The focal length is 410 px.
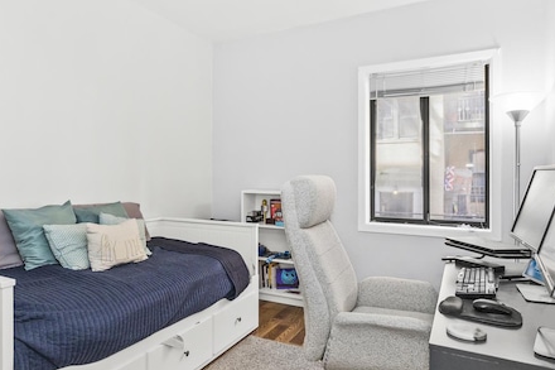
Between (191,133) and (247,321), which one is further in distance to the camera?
(191,133)

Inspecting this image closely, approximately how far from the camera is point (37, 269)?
7.18 feet

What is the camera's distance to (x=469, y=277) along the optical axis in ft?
5.58

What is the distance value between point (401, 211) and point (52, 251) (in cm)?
280

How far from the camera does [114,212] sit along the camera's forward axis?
2.85m

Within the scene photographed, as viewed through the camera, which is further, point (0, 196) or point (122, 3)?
point (122, 3)

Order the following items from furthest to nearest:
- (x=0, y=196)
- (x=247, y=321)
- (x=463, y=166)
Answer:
(x=463, y=166), (x=247, y=321), (x=0, y=196)

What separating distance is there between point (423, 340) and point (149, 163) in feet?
8.64

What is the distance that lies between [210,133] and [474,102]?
244 centimetres

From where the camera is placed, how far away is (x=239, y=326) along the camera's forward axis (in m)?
2.86

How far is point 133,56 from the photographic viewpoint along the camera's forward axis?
3.28m

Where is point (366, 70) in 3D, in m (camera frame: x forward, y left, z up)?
(3.55, -0.75, 0.98)

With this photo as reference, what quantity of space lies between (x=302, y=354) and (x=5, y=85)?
8.23ft

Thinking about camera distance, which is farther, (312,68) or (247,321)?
(312,68)

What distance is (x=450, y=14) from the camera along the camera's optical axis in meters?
3.29

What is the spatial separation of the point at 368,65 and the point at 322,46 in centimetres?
48

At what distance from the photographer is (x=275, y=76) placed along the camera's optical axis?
392cm

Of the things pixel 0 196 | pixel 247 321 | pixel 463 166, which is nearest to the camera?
pixel 0 196

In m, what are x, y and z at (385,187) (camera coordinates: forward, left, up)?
(3.77, -0.96, -0.02)

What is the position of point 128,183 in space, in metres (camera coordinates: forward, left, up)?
(3.25, 1.22, 0.01)

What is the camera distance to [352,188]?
361 cm

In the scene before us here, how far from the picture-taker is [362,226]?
11.7ft

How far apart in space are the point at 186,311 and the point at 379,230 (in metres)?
1.88
